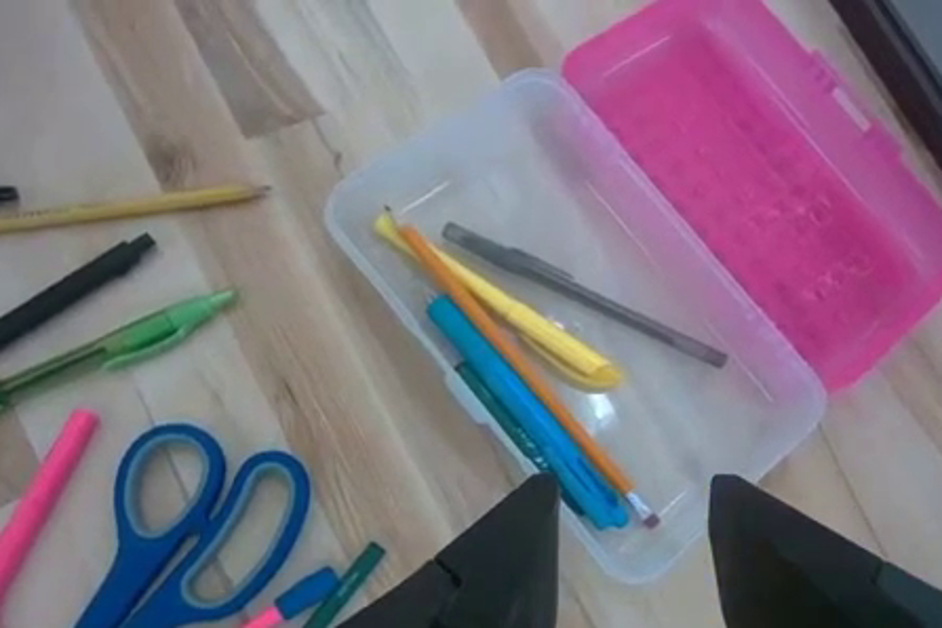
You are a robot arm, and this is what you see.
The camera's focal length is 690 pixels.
> Starting above the orange pencil at x=422, y=249, does the gripper need to move left in the image to reach the blue scissors?
Yes.
> Would pulling the blue scissors to the right bring it closer to the centre of the photo?
Yes.
> Which gripper side, right or left, should face away from the yellow pencil at x=197, y=199 for a sideways push, as the camera sees it?
Right.
> The yellow pencil at x=197, y=199 should sit in the middle of the final image. Adding canvas is not allowed, only trimming: which side, right or left?
Right.
